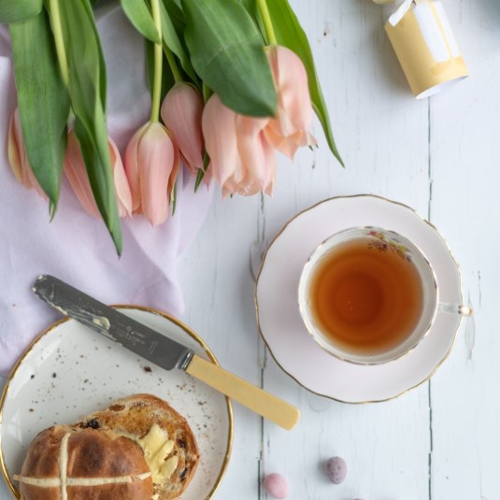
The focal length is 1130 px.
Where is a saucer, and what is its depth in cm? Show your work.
Position in the image: (294, 330)
Edge pixels: (326, 201), (375, 401)
Size in pixels = √((375 - 326)² + (401 - 201)²) = 206 px
Real size ≈ 14.1 cm
Depth = focal length · real size / size in pixels = 1130 · 14.1 / 206 = 77.3 cm
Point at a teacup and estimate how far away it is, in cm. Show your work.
Position in the image: (369, 296)
Edge pixels: (300, 283), (470, 313)
Size in pixels = √((470 - 300)² + (313 - 283)²) = 173 px
Real size ≈ 11.7 cm
Depth = focal length · real size / size in pixels = 1130 · 11.7 / 173 = 76.4 cm
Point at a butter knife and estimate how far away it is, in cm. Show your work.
Position in the image: (160, 350)
Edge pixels: (35, 284), (296, 421)
Size in pixels = √((296 - 35)² + (421 - 284)²) = 295 px
Real size ≈ 20.2 cm
Depth = focal length · real size / size in pixels = 1130 · 20.2 / 295 = 77.4 cm
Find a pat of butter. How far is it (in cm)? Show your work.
Position in the image: (159, 453)
Edge pixels: (152, 425), (164, 481)
Size in pixels = √((164 - 152)² + (481 - 425)²) = 57 px
Real size ≈ 4.0 cm
Depth = focal length · real size / size in pixels = 1130 · 4.0 / 57 = 79.3 cm
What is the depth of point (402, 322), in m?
0.76
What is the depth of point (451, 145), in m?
0.80
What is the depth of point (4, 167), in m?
0.74
